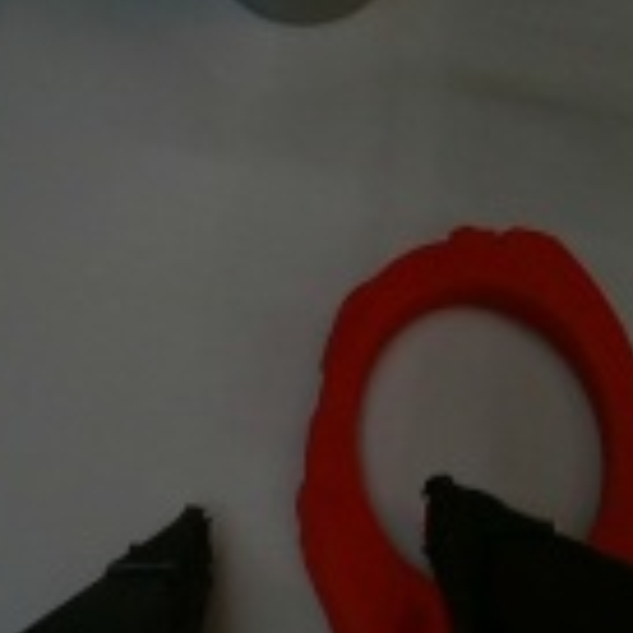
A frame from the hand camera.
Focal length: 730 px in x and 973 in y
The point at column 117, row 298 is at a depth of 15.2cm.
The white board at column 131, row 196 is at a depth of 16.2cm.
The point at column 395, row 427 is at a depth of 14.5cm.
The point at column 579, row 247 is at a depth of 16.1cm.
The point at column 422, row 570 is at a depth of 13.5cm.
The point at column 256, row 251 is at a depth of 15.7cm.
